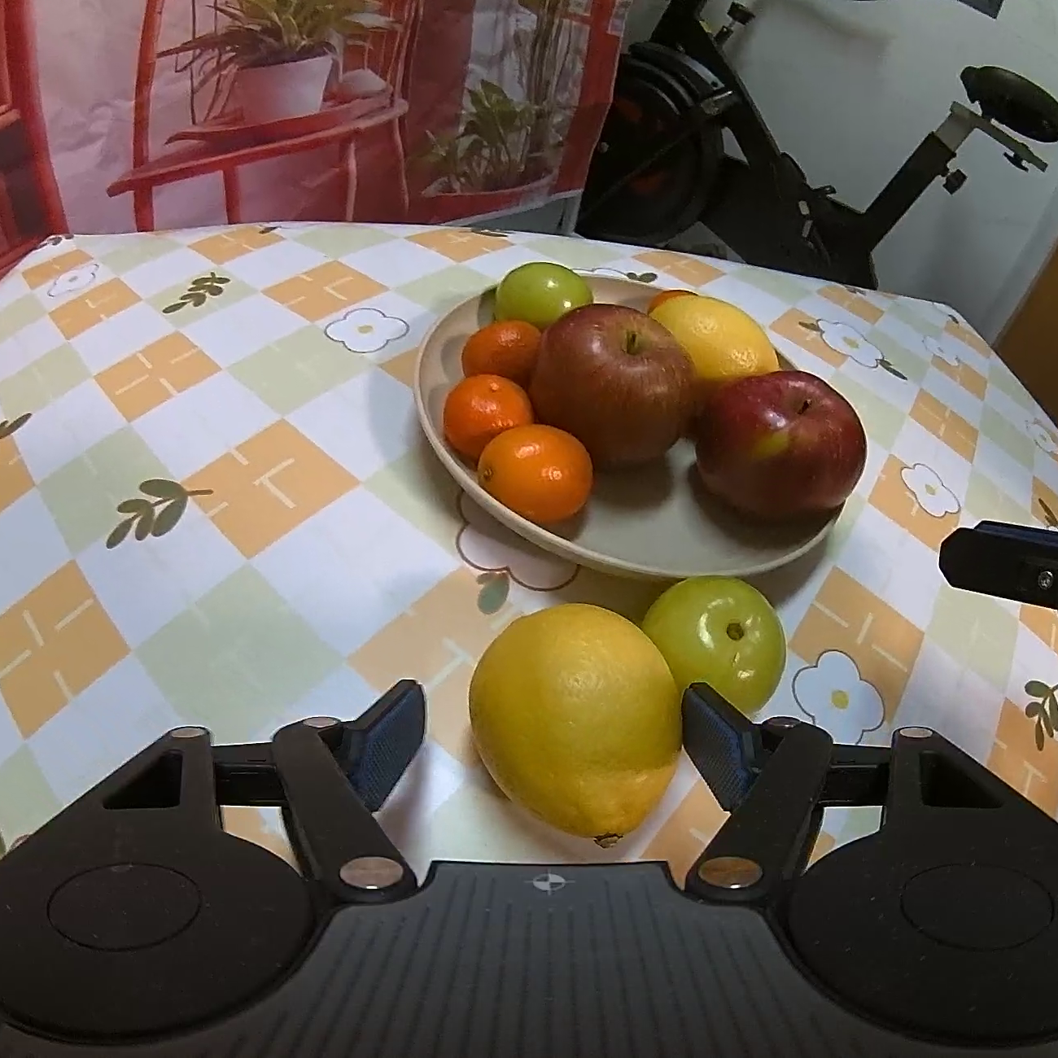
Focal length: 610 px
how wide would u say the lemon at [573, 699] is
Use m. 0.057 meters wide.
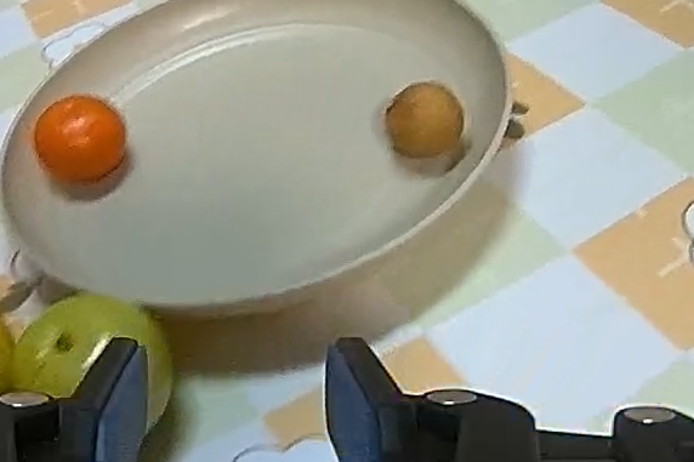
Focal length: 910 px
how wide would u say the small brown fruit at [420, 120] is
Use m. 0.027 meters wide.
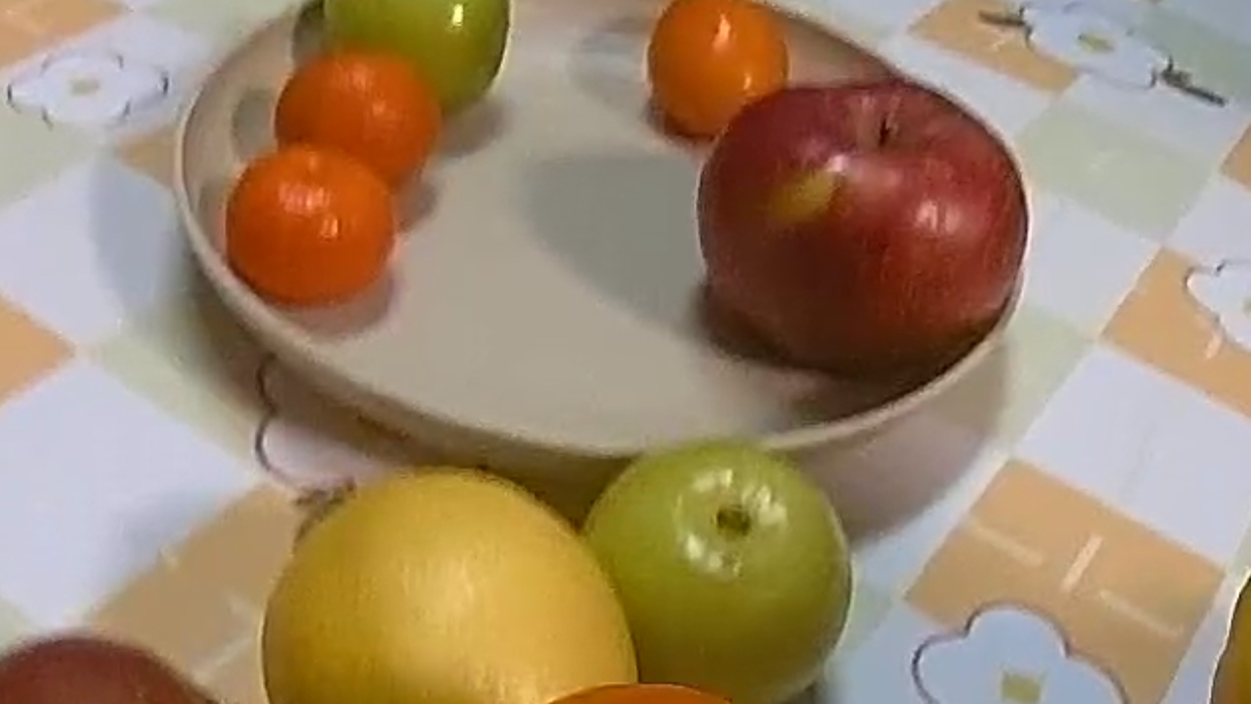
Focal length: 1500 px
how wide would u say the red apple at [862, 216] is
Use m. 0.068 meters wide.
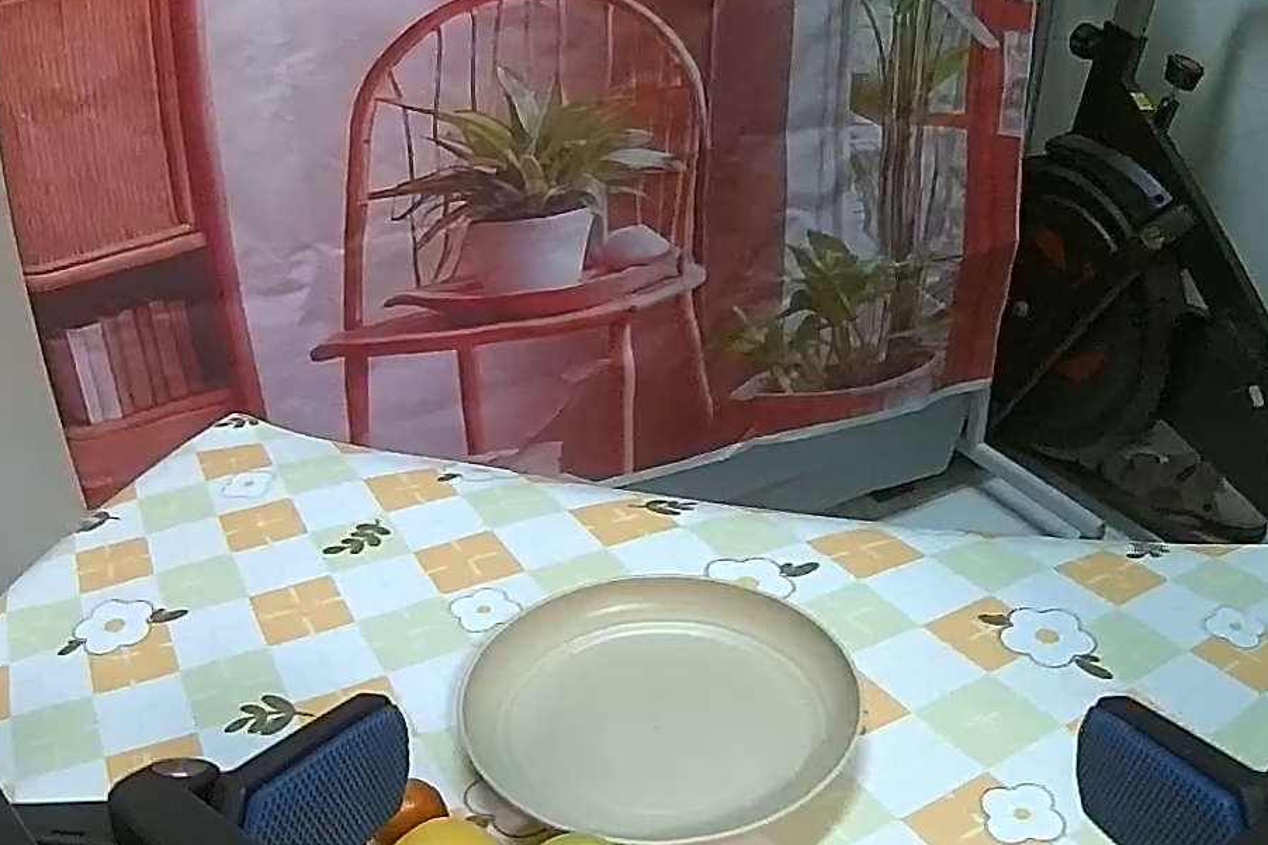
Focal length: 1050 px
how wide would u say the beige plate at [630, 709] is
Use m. 0.197 meters wide.
